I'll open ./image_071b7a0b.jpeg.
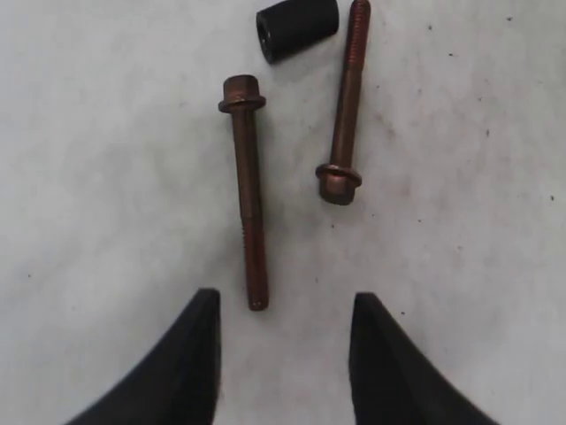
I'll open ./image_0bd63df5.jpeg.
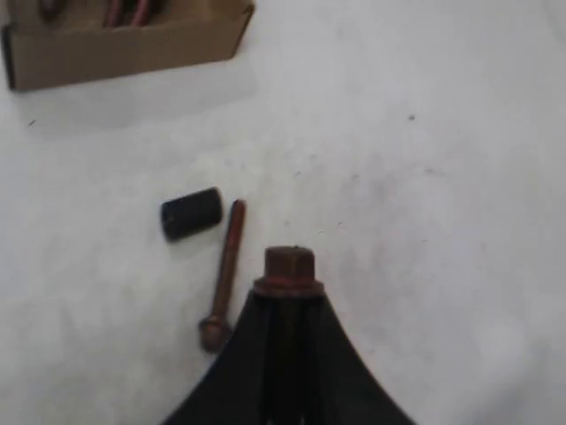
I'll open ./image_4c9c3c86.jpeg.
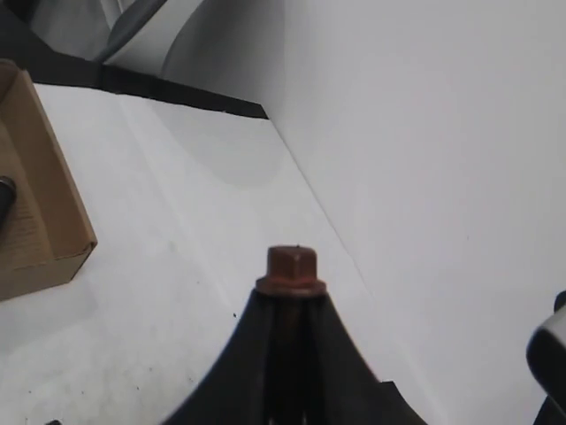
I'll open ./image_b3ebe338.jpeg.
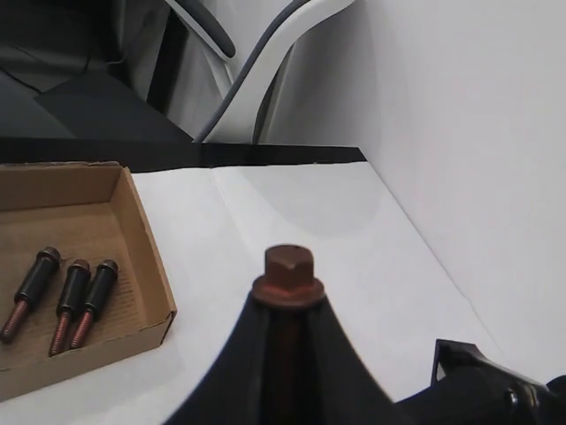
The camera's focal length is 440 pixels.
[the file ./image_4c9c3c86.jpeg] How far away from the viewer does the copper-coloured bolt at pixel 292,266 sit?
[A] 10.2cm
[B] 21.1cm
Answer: [A] 10.2cm
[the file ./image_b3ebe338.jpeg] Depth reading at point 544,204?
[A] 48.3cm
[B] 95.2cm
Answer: [A] 48.3cm
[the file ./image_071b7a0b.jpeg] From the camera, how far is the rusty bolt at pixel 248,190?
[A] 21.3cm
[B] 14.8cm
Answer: [B] 14.8cm
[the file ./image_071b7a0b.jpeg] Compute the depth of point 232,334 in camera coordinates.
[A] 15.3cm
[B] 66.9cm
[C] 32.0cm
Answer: [A] 15.3cm
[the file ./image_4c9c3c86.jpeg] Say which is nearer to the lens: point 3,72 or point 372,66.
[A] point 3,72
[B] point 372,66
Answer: [A] point 3,72
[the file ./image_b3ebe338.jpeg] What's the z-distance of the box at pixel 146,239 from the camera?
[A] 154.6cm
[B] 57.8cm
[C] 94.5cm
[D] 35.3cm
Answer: [D] 35.3cm
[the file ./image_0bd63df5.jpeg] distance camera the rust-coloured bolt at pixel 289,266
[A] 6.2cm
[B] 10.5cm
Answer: [B] 10.5cm
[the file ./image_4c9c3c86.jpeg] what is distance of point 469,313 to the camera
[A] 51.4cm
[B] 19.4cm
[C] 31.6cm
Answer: [A] 51.4cm
